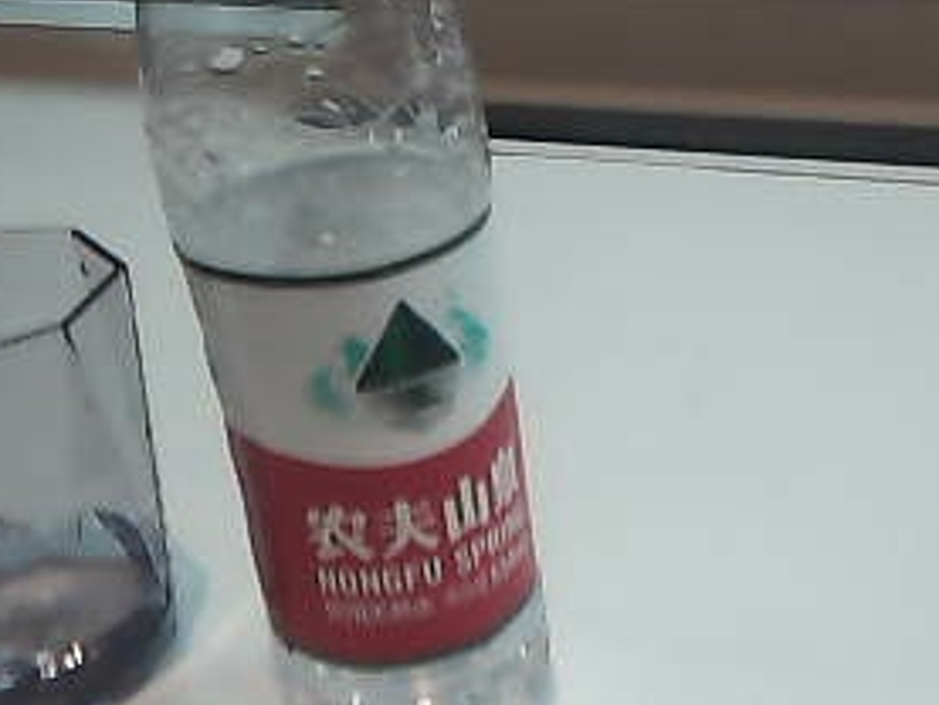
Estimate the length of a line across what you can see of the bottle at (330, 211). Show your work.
Real span ≈ 5.9 cm
Endpoints: (177, 249), (487, 174)
Span in the image = √((487 − 177)² + (249 − 174)²) = 319 px
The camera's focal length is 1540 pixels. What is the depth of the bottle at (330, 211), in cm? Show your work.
Depth = focal length × real span / span in the image = 1540 × 5.9 / 319 = 28.5 cm
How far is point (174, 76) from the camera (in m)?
0.268
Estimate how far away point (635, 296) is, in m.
0.556
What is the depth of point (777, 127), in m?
0.699
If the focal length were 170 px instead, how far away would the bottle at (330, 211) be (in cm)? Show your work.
Depth = focal length × real span / span in the image = 170 × 5.9 / 319 = 3.1 cm
